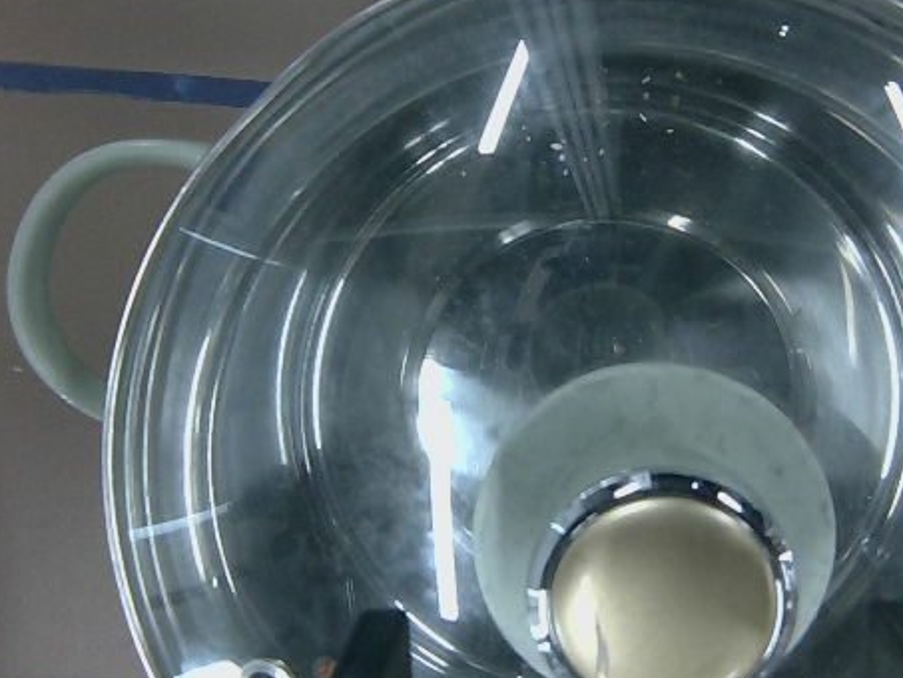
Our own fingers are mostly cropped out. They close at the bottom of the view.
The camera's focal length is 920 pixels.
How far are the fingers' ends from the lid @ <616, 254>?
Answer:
12.6 cm
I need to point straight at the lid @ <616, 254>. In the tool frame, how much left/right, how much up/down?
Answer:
right 0.2 cm and up 6.3 cm
